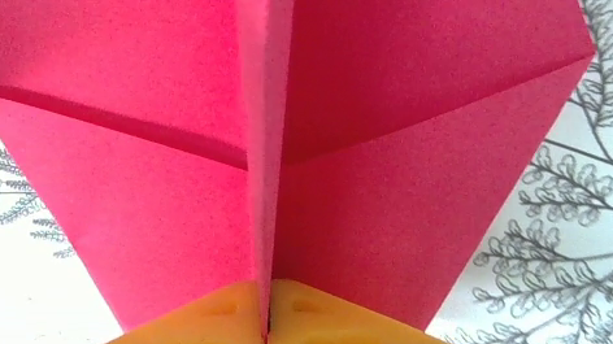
- How far is the thin magenta-pink paper plane at (x=385, y=34) from where the picture was taken?
- It's 8.7 centimetres away.
- Say whether I should move up or down, in my camera's view, to point at the thin magenta-pink paper plane at (x=385, y=34).
- Up, in the camera frame.
- How far does the thin magenta-pink paper plane at (x=385, y=34) sit to either side of the jaws?
- It's 2.1 centimetres right.
